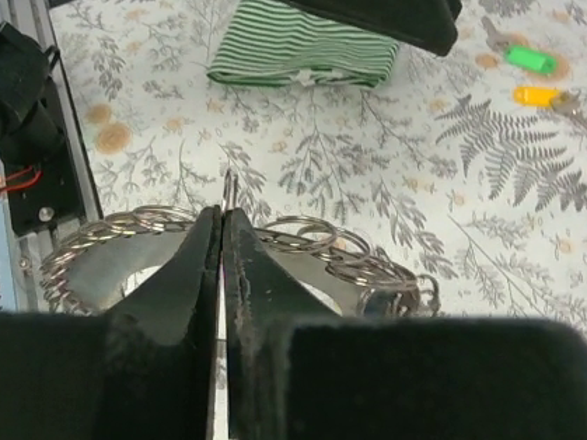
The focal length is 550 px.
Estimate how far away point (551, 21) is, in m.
0.58
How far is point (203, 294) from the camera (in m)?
0.09
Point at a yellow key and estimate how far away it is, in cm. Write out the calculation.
Position in the image: (538, 97)
Endpoints: (513, 94), (553, 98)
Apparent span = √((553 - 513)² + (98 - 94)²) = 40 px
Real span ≈ 3.7 cm
Depth = focal length × real span / apparent span = 550 × 3.7 / 40 = 50.9 cm
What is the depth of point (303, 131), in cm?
55.0
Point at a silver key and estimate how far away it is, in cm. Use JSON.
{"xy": [566, 104], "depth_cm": 52.0}
